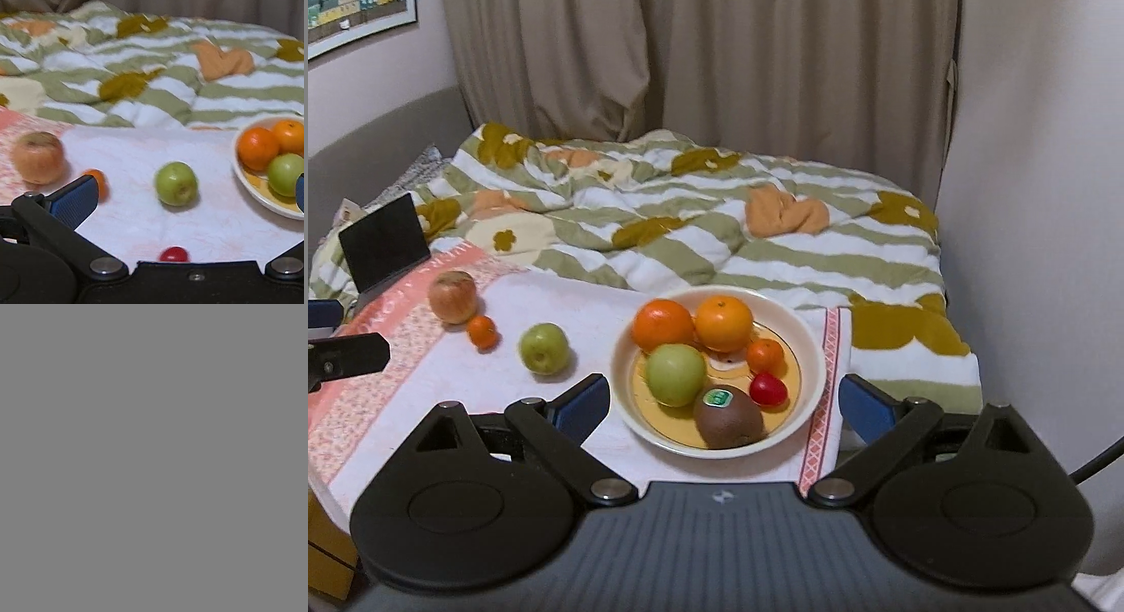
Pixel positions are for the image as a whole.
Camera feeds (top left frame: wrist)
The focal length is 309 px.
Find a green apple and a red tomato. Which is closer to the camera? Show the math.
Green apple: pixel (177, 184), depth ≈ 34.4 cm
Red tomato: pixel (175, 255), depth ≈ 28.3 cm
Depths: 28.3 < 34.4
Answer: red tomato
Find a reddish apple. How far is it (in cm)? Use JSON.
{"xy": [39, 157], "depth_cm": 33.2}
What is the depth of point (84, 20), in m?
1.21
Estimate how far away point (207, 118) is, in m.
0.82
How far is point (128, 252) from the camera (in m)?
0.30
